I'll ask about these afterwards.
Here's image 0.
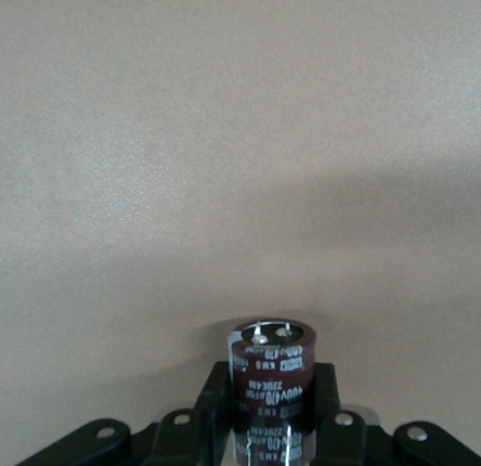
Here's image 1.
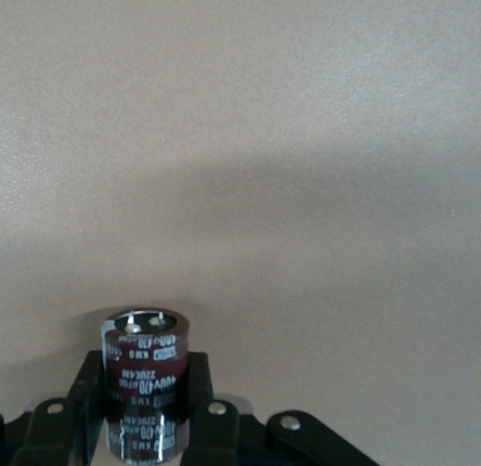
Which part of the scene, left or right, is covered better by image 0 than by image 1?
Left.
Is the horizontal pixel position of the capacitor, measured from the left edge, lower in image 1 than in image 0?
Yes.
